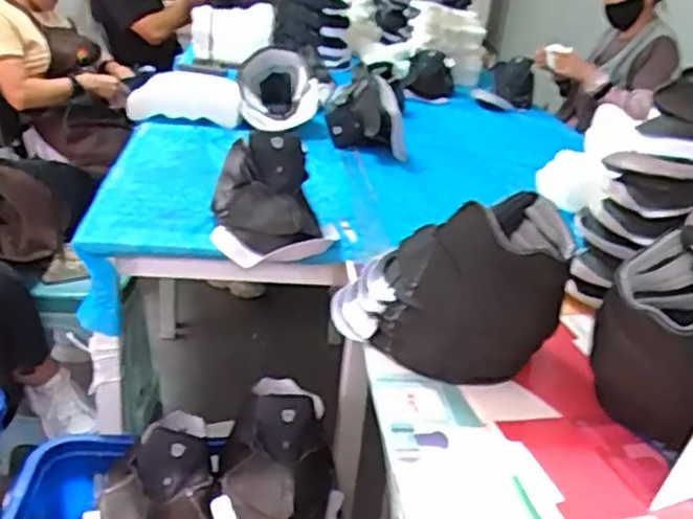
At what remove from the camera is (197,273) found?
1.153 m

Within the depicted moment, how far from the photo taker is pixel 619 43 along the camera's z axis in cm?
254.9

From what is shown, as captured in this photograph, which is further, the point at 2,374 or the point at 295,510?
the point at 2,374

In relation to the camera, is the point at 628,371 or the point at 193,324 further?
the point at 193,324

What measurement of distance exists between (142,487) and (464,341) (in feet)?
1.879

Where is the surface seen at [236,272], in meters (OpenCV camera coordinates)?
(-0.175, 0.021, 1.142)

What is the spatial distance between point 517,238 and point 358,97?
2.968 ft

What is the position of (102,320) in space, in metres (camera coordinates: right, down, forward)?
(-0.392, 0.098, 1.159)

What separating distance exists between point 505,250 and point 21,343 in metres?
0.948

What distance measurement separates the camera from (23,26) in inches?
80.43

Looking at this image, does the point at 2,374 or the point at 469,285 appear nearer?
the point at 469,285

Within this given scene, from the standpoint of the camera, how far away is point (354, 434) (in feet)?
3.742

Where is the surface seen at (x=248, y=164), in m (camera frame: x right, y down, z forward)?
(-0.154, -0.149, 1.139)

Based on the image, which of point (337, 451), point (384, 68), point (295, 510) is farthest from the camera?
point (384, 68)

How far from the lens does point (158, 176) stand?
136.7 cm

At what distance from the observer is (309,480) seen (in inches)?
42.87

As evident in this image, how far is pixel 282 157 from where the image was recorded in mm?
1165

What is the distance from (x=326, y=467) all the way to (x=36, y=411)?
761 millimetres

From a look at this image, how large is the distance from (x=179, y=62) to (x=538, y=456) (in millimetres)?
2013

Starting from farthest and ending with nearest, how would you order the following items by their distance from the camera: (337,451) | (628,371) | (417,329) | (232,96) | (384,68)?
(384,68), (232,96), (337,451), (417,329), (628,371)

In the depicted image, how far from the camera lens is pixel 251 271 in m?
1.128

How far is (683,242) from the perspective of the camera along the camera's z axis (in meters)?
0.731

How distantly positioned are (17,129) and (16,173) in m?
0.483
